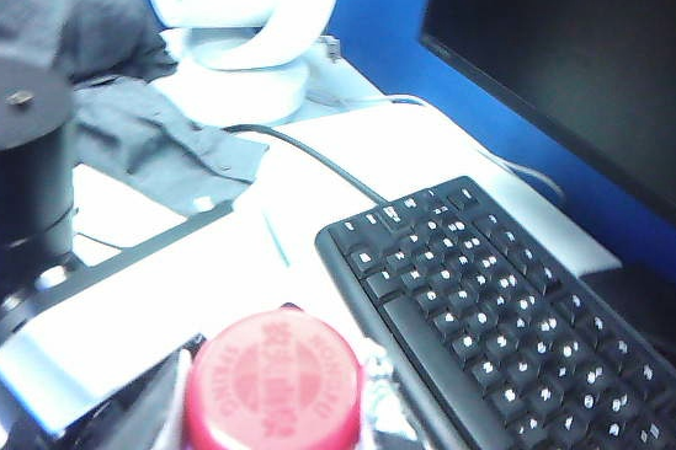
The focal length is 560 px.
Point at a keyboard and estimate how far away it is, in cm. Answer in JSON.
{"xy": [512, 357], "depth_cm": 32.9}
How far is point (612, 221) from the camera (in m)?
0.466
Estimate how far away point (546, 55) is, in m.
0.335
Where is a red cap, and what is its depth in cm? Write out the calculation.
Position in the image: (275, 382)
Edges: (189, 379), (361, 379)
Span in the image = 361 - 189 = 172 px
Real span: about 2.8 cm
Distance from the camera = focal length * real span / span in the image = 560 * 2.8 / 172 = 9.1 cm
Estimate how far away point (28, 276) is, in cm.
19.3
